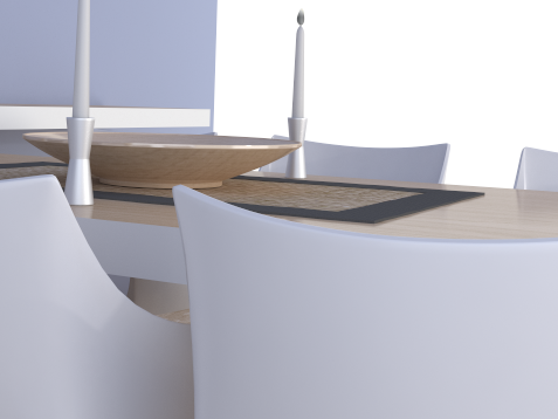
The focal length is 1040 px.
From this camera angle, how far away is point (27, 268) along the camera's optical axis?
1.04m

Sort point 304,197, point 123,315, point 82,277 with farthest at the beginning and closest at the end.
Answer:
1. point 304,197
2. point 123,315
3. point 82,277

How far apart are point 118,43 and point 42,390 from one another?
2.98 m

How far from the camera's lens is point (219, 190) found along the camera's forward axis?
1.76 m

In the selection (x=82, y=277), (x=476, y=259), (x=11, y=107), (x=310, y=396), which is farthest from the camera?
(x=11, y=107)

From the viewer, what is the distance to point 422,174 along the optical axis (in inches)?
94.8

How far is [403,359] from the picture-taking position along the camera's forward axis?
0.84 m

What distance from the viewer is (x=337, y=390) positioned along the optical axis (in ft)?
2.86

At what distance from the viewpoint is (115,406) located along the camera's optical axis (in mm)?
1144

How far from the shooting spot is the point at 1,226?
1.03 meters

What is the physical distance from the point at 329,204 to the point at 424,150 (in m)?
0.87

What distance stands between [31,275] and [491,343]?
1.55 feet

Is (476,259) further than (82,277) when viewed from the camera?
No

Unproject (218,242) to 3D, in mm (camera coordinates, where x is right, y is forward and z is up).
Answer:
(-54, 920, -29)

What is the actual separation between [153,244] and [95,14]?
2.67 meters

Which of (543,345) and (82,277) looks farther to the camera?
(82,277)

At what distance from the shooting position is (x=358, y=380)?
858 mm

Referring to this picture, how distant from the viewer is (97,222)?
1.29 m

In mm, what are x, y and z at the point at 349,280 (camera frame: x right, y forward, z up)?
(54, 838, -55)

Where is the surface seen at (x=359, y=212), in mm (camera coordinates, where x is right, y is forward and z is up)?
(111, 1475, -3)

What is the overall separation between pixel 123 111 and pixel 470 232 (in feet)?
6.56

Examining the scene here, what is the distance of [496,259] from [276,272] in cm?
18
